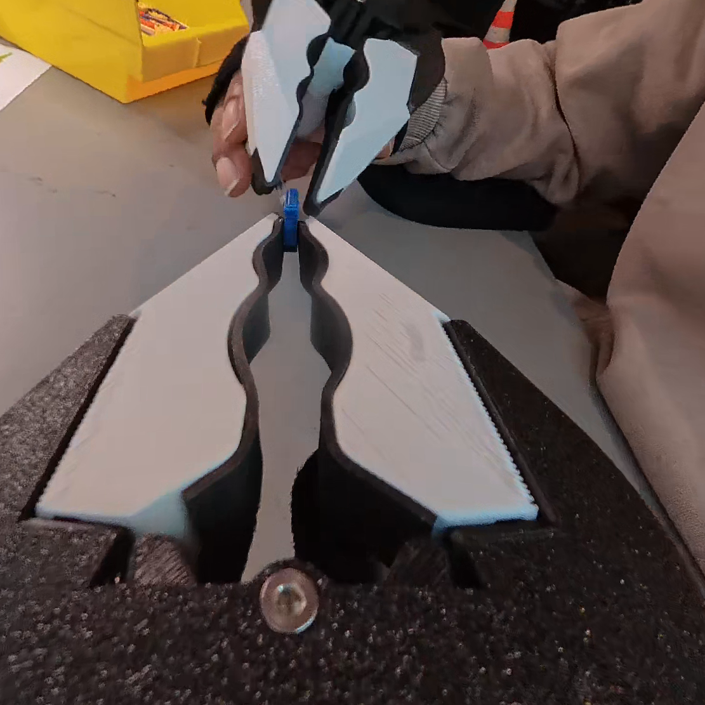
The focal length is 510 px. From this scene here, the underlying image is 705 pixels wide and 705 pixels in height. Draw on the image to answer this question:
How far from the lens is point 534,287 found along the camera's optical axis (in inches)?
14.55

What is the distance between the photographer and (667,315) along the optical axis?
30.1 centimetres

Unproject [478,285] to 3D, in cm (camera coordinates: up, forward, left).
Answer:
(4.9, 34.7, -8.2)

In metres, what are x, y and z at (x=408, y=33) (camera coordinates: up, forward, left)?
(0.145, 0.215, -0.025)

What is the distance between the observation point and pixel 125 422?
0.246 ft

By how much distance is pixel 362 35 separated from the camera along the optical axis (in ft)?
0.694

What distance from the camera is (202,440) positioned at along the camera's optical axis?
74 mm

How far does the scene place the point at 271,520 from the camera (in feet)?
0.649

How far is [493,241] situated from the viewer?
1.290 ft

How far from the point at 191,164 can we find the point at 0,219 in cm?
13.0

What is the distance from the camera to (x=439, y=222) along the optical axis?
0.379 m

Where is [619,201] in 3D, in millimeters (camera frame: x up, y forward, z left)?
(133, 442, -221)

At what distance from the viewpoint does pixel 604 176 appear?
0.419 meters
